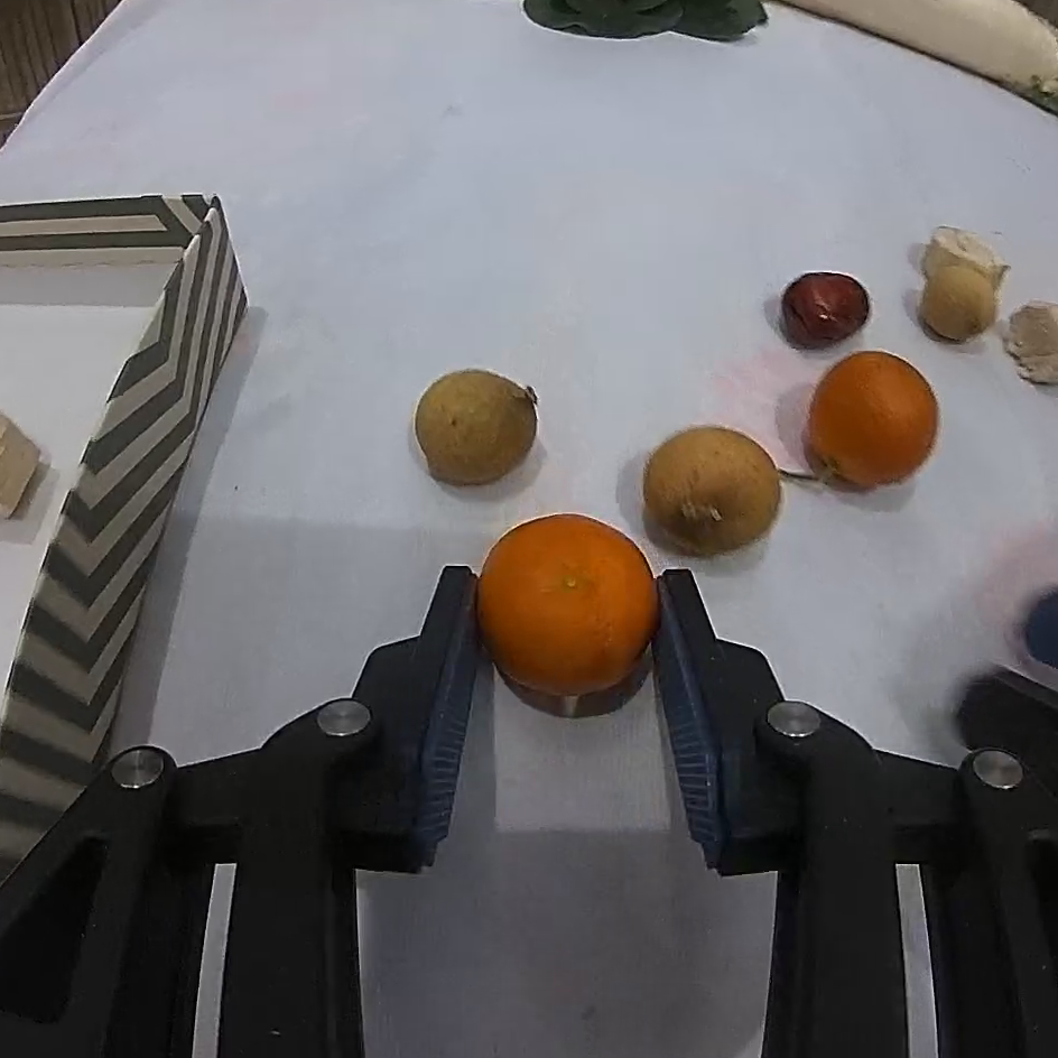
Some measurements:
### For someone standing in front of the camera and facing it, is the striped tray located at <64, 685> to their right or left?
right

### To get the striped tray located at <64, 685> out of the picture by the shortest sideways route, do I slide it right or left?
left

